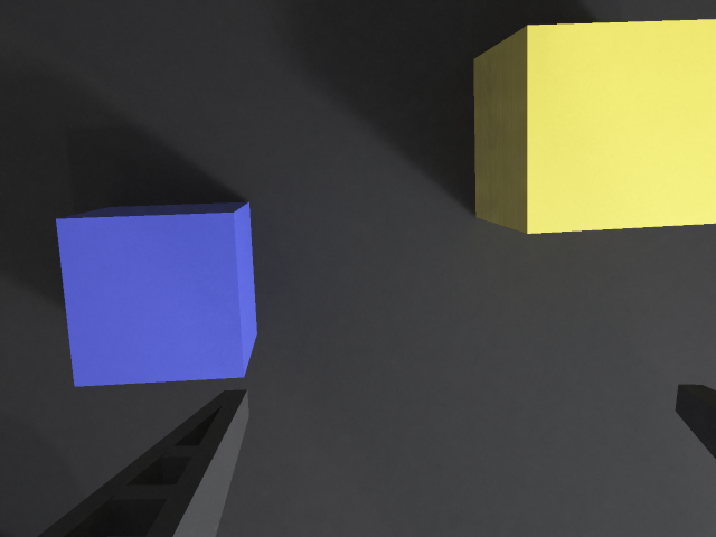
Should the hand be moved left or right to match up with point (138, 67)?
Left
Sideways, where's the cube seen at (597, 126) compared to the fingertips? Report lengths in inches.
Right 1.7 in
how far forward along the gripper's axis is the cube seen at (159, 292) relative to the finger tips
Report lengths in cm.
5.5 cm
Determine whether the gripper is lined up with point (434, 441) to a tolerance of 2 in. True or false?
False
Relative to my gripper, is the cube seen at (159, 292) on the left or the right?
Left
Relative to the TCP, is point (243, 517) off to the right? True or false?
False
